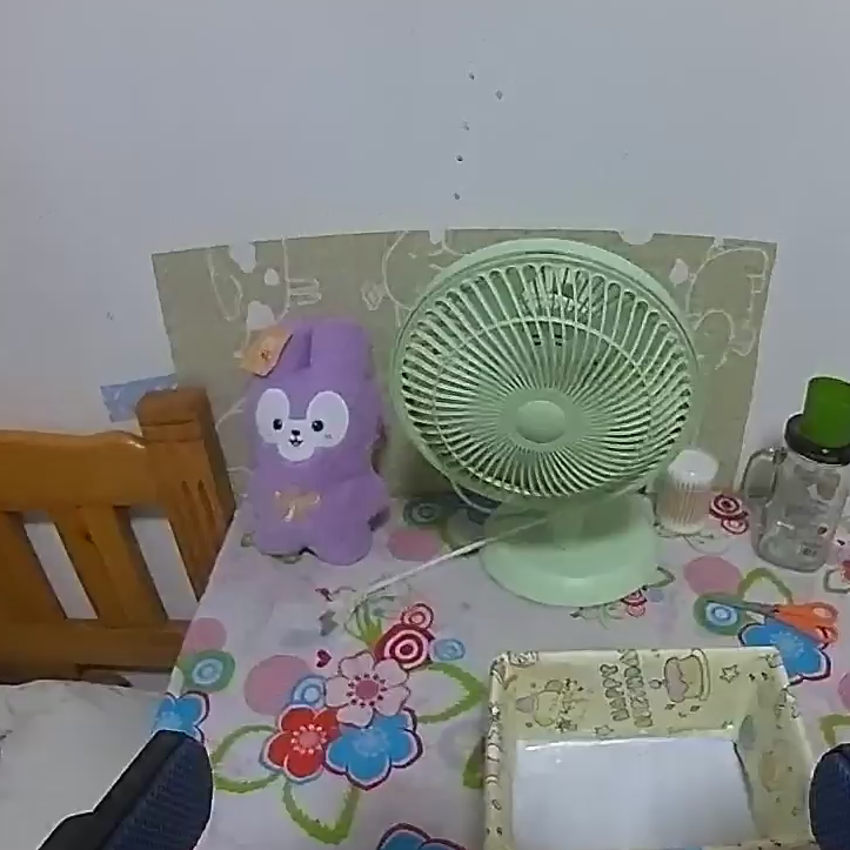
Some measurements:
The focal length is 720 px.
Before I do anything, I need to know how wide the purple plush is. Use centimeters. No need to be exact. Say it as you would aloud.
eleven centimetres
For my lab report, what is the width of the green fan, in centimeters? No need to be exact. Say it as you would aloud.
twenty-one centimetres
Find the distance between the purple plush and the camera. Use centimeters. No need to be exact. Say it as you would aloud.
sixty-four centimetres
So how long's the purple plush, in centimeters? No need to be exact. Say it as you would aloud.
twenty-two centimetres
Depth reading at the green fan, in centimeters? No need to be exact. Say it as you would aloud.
forty-five centimetres
